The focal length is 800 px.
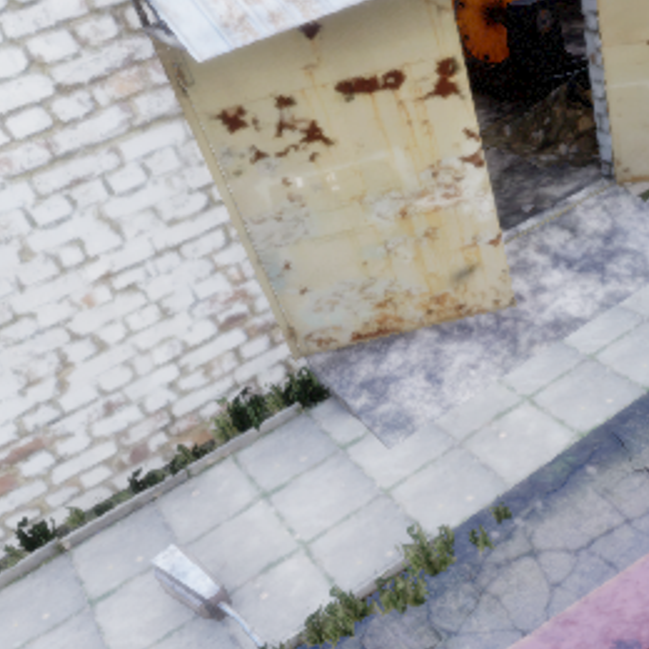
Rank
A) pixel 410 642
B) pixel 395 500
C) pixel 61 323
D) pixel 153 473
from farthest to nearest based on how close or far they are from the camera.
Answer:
pixel 153 473, pixel 61 323, pixel 395 500, pixel 410 642

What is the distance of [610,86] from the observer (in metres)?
11.0

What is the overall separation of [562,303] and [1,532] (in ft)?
23.3

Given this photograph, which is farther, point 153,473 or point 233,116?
point 153,473

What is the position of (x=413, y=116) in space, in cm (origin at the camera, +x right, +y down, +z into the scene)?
(102, -221, 877)

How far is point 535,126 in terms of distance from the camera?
46.0 feet

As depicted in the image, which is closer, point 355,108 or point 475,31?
point 355,108

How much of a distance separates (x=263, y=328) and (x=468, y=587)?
4357 mm

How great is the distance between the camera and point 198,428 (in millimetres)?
10297

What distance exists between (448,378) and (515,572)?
10.2 feet

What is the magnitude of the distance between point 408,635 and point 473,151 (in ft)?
17.0

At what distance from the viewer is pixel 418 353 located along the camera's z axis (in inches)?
400

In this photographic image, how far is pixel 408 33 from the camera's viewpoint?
8.33 meters

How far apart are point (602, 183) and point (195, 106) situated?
20.7 ft

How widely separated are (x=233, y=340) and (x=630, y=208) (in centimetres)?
600

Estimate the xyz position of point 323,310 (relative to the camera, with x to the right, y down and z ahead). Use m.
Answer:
(0.07, -0.14, 10.17)

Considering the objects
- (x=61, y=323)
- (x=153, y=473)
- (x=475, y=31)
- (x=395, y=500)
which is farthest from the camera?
(x=475, y=31)

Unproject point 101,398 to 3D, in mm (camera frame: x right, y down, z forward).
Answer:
(-2337, 863, 9645)

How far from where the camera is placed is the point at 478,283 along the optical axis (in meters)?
9.81

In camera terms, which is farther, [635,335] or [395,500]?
[635,335]

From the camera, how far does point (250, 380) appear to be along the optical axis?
1037 centimetres

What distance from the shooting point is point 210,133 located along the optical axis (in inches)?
357

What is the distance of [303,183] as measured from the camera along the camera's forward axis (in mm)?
9286
